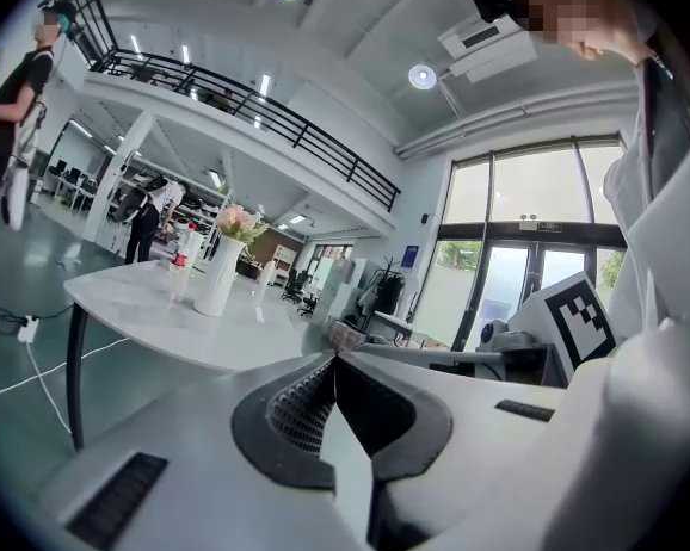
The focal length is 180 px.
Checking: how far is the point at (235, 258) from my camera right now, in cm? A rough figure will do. 49 cm.
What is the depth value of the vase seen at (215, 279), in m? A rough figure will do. 0.44 m.
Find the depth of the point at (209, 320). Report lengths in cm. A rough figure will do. 42 cm.
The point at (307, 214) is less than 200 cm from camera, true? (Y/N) N.
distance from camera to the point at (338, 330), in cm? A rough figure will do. 283 cm.
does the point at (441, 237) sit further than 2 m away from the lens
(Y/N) Y.
